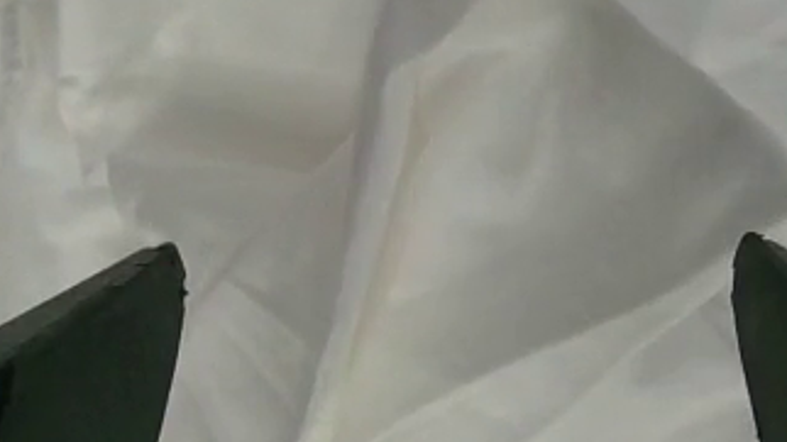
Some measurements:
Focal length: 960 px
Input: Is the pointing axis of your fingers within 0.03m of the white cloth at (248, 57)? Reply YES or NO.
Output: NO
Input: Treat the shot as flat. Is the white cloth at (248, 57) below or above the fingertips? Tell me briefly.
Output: In the shot, the white cloth at (248, 57) is above the fingertips.
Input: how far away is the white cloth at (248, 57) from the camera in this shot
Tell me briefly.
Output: From the viewpoint of this photo, the white cloth at (248, 57) is 0.243m away.
